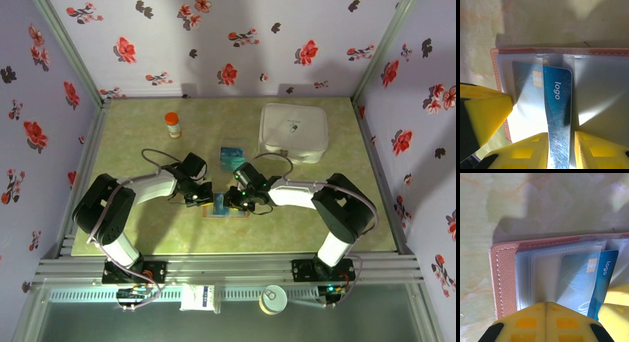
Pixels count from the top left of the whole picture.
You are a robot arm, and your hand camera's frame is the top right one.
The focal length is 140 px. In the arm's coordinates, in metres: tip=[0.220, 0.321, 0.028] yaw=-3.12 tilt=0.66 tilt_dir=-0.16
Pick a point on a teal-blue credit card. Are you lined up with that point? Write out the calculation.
Teal-blue credit card: at (558, 105)
Going straight down, the gripper lands at: (565, 135)
Error right in the image ≈ -0.005 m
Error up in the image ≈ 0.021 m
Image right, in the arm's axes = (cos(yaw), sin(yaw)) = (cos(-3.12), sin(-3.12)) = (-1.000, -0.022)
Image up, in the arm's axes = (-sin(yaw), cos(yaw)) = (0.022, -1.000)
Move = error right × image right + error up × image up = -0.005 × (-1.000, -0.022) + 0.021 × (0.022, -1.000) = (0.005, -0.021) m
Target = tip + move = (0.220, 0.321) + (0.005, -0.021) = (0.225, 0.300) m
Distance to move = √(0.005² + (-0.021)²) = 0.022 m
Lined up (within 0.02 m)? 0.022 ≥ 0.02, so no
